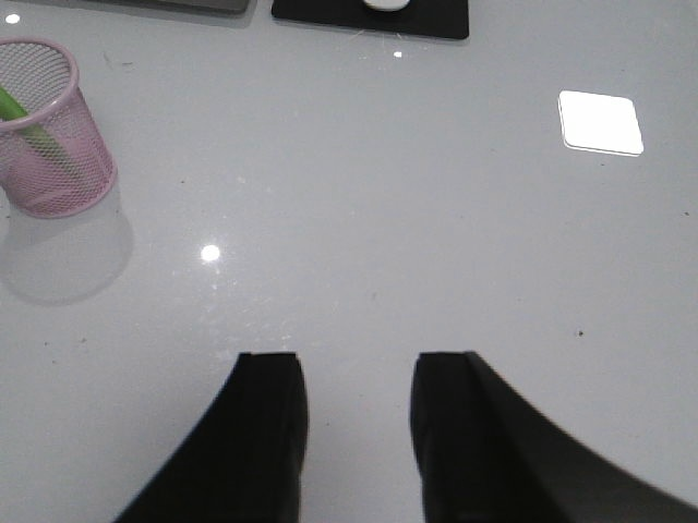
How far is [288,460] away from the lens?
8.5cm

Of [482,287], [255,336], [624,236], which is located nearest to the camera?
[255,336]

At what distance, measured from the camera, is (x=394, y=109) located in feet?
1.647

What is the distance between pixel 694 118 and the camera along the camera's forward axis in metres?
0.523

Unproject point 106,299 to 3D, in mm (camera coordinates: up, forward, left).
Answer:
(-35, 379, 167)

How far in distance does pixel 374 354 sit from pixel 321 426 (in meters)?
0.060

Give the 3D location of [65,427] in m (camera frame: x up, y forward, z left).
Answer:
(-0.109, 0.330, 0.170)

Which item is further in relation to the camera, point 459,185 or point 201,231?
point 459,185

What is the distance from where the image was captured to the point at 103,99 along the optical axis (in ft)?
1.584

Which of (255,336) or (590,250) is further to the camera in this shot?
(590,250)

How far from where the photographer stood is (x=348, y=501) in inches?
12.54

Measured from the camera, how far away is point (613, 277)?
1.366 ft

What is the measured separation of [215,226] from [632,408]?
322 mm

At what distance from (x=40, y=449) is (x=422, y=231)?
0.297 m

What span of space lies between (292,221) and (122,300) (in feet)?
0.446

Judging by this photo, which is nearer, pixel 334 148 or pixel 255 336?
pixel 255 336

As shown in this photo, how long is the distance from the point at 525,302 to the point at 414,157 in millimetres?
157

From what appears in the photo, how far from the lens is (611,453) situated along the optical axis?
1.127ft

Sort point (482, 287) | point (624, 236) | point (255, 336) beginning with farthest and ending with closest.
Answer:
point (624, 236) > point (482, 287) > point (255, 336)

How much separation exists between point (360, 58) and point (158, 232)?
0.270 metres

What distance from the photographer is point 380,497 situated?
1.052ft

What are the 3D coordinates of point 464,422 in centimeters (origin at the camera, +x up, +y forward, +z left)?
(-2.9, 9.1, -2.0)

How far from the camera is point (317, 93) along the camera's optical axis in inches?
19.96
